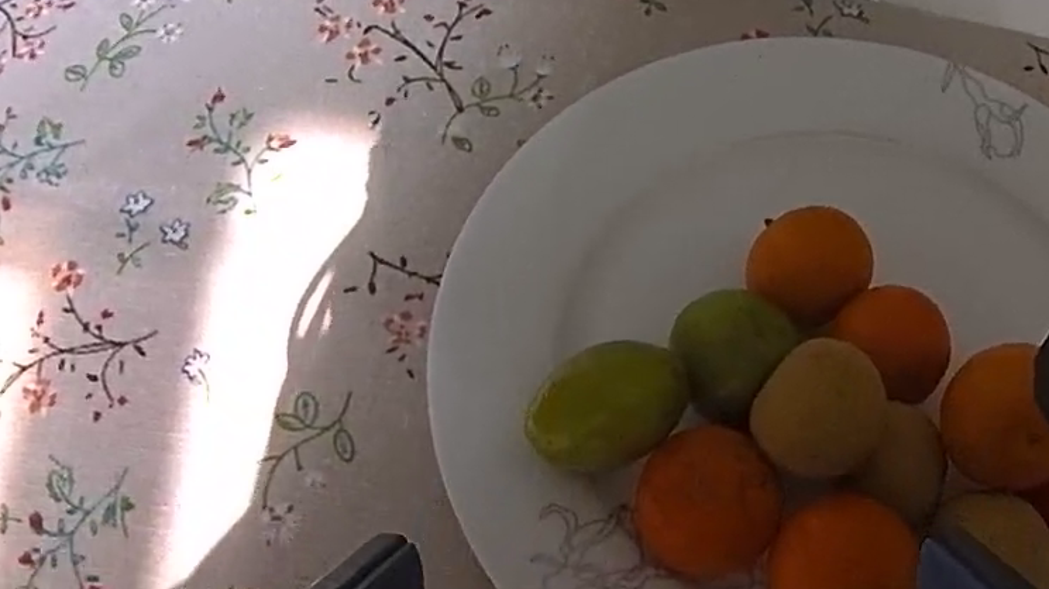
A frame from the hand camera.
One person says the green fruit at (612, 403) is left of the orange at (839, 574) in the camera view; another says right. Which word did the correct person use: right or left? Format: JSON

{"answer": "left"}

From the camera's perspective, is 'to the left of the green fruit at (612, 403)' a wrong description of where the orange at (839, 574) is? Format: JSON

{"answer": "yes"}

With image rows numbered from the top starting at zero, is the row number of the orange at (839, 574) smaller than that of the green fruit at (612, 403)? Format: JSON

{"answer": "no"}

